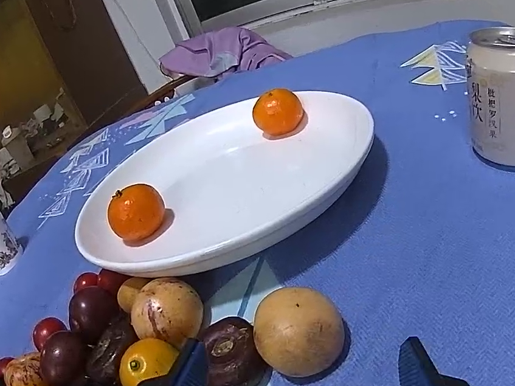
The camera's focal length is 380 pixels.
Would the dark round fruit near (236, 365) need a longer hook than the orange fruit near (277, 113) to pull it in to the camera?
no
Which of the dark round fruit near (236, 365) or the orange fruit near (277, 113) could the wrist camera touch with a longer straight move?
the orange fruit
